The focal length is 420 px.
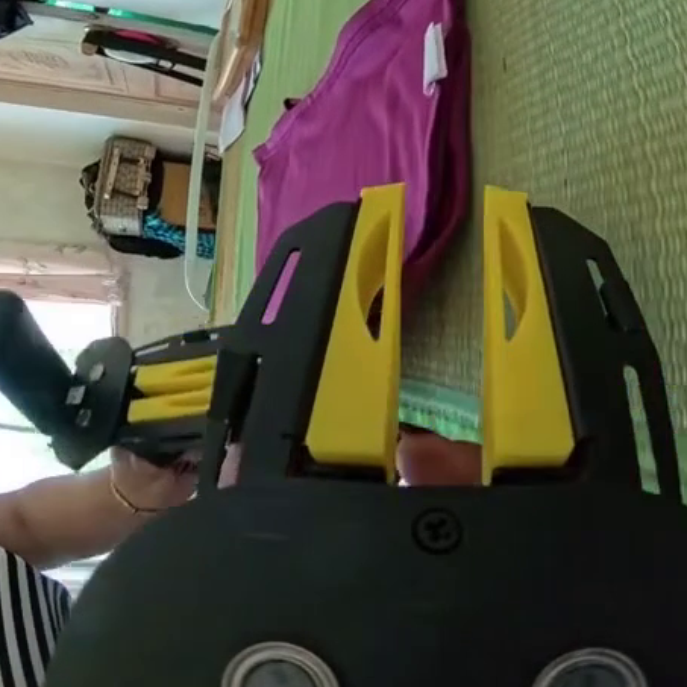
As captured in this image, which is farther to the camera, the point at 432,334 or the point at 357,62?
the point at 357,62

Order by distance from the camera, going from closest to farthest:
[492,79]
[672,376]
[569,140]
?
[672,376]
[569,140]
[492,79]

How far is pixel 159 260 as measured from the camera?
11.363ft

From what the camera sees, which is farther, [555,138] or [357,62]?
[357,62]

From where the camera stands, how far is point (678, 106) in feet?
0.383

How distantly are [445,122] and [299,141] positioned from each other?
0.396 meters

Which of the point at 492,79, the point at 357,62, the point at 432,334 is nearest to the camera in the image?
the point at 492,79

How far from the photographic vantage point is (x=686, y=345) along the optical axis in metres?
0.133

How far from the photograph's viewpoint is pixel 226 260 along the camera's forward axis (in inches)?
47.62

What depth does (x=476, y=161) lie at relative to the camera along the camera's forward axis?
0.793 ft

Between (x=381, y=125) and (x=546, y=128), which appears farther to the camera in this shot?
(x=381, y=125)

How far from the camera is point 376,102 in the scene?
13.69 inches

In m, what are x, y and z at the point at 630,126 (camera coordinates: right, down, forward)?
(0.127, -0.090, 0.141)

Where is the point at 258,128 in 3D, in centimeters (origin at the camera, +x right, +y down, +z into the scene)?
(-21.9, -48.2, 90.6)

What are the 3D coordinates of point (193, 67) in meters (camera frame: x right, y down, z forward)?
(-0.665, -1.029, 1.427)

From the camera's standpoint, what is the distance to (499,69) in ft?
0.699

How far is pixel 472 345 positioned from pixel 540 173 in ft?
0.366

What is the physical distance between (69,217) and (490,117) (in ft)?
12.662

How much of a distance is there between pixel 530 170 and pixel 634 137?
0.221ft

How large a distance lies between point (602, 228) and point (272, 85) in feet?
2.810

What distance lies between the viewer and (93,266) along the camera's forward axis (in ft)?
10.596

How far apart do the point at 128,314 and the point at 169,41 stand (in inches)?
98.91

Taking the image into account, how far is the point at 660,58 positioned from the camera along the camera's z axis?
117mm
